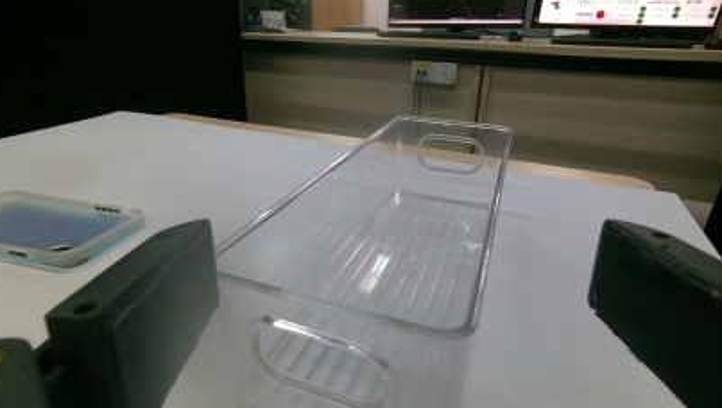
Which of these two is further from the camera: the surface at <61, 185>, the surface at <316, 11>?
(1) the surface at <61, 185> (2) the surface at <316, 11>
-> 2
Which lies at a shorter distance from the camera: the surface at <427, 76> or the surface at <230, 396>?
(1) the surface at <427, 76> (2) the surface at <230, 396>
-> 2
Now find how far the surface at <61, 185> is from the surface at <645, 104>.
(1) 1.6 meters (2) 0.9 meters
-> 1
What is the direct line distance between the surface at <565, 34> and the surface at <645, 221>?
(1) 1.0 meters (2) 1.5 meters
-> 2
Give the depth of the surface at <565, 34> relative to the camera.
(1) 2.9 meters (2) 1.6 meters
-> 2
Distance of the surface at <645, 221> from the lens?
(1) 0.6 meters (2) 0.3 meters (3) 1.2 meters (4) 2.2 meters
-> 2
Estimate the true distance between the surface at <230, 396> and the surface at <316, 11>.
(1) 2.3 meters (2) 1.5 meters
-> 1
